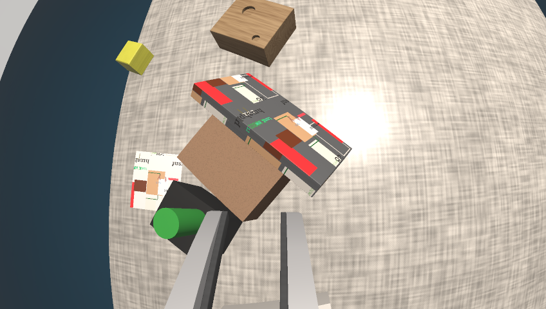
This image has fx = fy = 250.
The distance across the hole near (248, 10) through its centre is 0.019 m.
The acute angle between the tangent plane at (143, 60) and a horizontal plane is 90 degrees.
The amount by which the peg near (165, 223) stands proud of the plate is 0.053 m.
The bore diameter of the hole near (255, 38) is 0.010 m.
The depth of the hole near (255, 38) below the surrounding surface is 0.005 m.
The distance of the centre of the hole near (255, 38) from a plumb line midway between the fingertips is 0.209 m.
